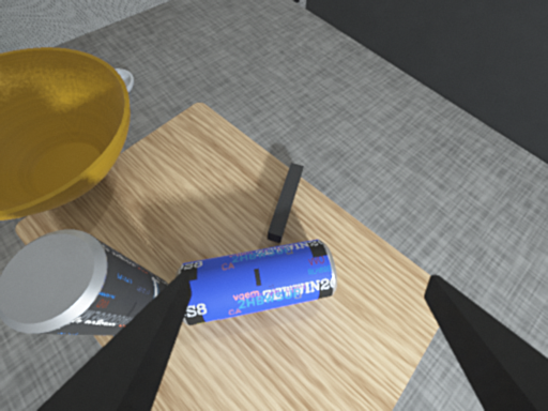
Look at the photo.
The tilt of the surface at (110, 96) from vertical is 34 degrees.
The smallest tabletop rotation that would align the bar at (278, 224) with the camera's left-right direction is 73 degrees.
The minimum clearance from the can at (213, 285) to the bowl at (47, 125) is 0.106m.
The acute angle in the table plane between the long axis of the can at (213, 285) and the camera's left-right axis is 11 degrees.
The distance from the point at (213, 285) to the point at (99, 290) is 0.091m.
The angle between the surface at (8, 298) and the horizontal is 0 degrees.
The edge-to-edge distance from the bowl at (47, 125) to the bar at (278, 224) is 0.157m.
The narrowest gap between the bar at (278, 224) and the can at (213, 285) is 0.012m.
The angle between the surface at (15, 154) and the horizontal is 45 degrees.
